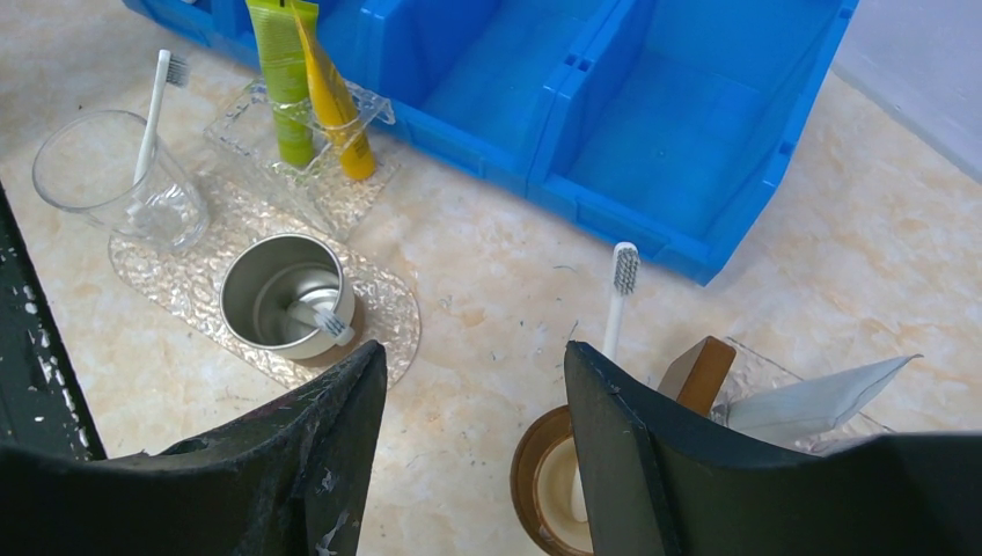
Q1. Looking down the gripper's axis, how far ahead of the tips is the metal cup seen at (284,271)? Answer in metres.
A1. 0.153 m.

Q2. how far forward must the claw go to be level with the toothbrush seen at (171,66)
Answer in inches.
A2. 8.3 in.

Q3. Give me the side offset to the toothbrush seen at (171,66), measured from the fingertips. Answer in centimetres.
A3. Left 18.8 cm.

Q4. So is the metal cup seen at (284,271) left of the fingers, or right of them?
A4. Left.

